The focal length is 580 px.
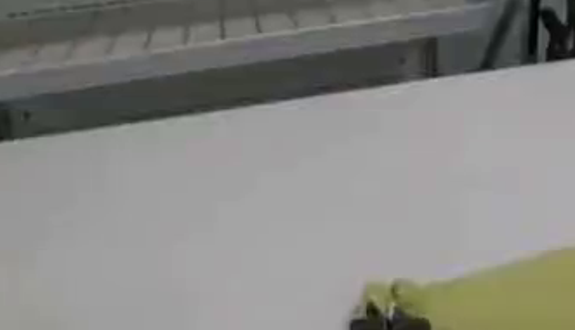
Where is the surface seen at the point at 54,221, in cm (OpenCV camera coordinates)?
(-13.0, 3.2, 34.0)

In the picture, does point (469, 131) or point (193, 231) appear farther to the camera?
point (469, 131)

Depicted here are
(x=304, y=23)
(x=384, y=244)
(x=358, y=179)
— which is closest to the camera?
(x=384, y=244)

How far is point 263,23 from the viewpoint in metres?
0.943

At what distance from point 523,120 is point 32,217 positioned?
314mm

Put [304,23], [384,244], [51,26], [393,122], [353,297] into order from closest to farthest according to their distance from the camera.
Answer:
1. [353,297]
2. [384,244]
3. [393,122]
4. [304,23]
5. [51,26]

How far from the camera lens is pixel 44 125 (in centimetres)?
122.5

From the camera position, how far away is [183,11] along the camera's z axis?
105.6 centimetres

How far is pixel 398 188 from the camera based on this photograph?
0.320 m

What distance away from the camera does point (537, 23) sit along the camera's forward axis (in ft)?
2.601

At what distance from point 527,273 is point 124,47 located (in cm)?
78.1

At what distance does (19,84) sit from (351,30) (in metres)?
0.479

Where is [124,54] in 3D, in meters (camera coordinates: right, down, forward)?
(-0.233, -0.159, 0.870)

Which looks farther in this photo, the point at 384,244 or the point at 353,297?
the point at 384,244

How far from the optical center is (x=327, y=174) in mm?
346

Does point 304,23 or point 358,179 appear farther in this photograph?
point 304,23

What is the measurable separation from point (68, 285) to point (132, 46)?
0.682 metres

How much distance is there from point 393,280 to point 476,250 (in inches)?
1.75

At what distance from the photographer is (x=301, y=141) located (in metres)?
0.394

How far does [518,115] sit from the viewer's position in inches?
15.24

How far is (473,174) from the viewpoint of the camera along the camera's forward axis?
0.322m

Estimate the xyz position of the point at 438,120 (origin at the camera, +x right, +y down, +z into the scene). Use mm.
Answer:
(106, -31, 395)

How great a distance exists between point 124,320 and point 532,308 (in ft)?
0.563
